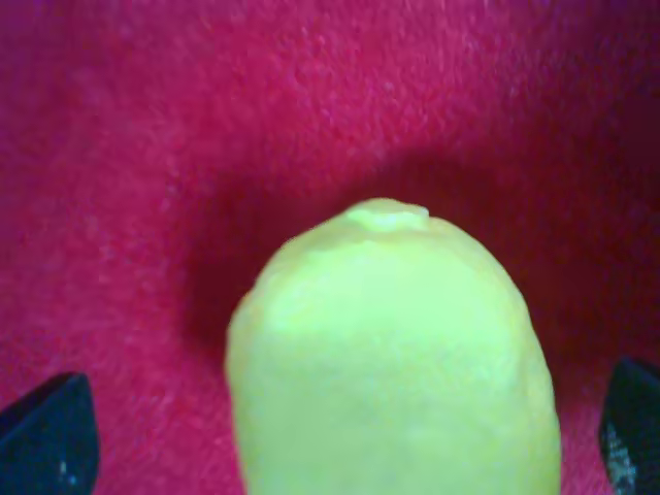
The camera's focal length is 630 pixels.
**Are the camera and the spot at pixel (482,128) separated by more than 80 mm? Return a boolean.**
true

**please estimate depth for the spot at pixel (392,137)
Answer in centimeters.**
Approximately 14 cm.

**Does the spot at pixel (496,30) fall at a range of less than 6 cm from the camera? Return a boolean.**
false

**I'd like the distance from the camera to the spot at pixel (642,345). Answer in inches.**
Somewhere near 6 in.

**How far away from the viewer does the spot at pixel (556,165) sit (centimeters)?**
It's about 14 cm away.

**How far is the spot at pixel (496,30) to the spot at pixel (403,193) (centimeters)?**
About 4 cm apart.

